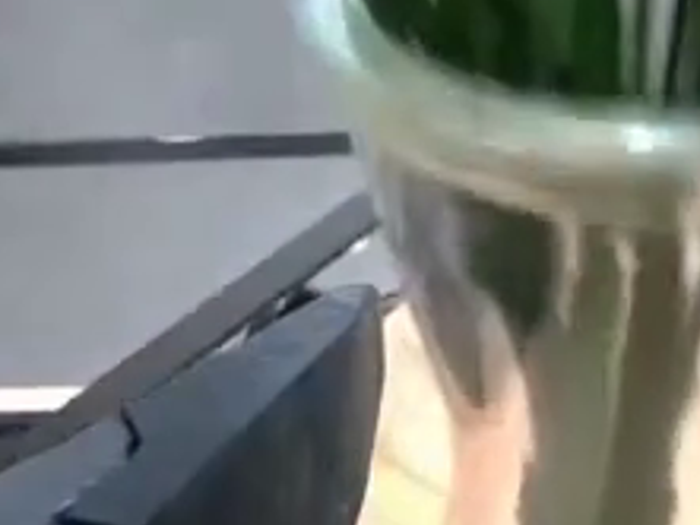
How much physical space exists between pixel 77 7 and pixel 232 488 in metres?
2.61

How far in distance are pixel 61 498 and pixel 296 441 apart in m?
0.02

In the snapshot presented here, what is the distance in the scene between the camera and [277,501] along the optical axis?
0.276 feet

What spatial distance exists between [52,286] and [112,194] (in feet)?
0.76

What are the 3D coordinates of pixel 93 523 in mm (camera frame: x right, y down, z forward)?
(-14, 15, 66)

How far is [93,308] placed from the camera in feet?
5.84

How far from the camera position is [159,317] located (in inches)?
68.22

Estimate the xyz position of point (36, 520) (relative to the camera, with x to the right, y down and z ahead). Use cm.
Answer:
(-1.8, 1.5, 6.7)

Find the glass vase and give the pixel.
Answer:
(657, 270)

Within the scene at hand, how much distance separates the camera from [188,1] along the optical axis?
8.180ft

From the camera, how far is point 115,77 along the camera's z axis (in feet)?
7.50

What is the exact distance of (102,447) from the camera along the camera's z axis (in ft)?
0.25

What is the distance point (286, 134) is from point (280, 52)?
314 millimetres

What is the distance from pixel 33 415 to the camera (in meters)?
0.43

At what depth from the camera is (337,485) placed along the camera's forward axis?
0.319 ft
